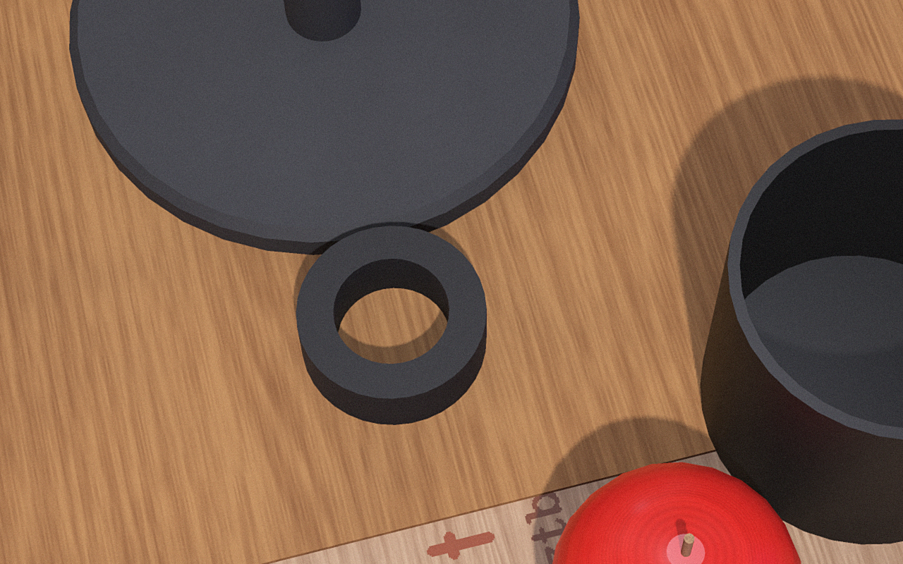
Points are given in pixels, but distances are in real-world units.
What is the Euclidean distance between the point at column 210, row 385 and the point at column 810, row 468? No need to be exact.
=> 170 mm
Between the point at column 408, row 58 and the point at column 810, row 468, what's closest to the camera?
=> the point at column 810, row 468
Is the point at column 541, row 332 in excess of 940 mm from the lens?
=> no
Please tell me the depth of the point at column 894, row 336 as seen from the camera. No need to be exact.
=> 597 mm
what is distance of the point at column 568, row 295 to the camera
No need to be exact.
=> 609 mm
depth from camera for the point at column 54, row 535
No need to be exact.
=> 579 mm
Tell me if the point at column 210, row 385 is nearer to the camera than 1000 mm.
=> yes
Estimate the real-world distance between the point at column 568, row 295 and the point at column 541, row 332. No need to be exact.
=> 14 mm
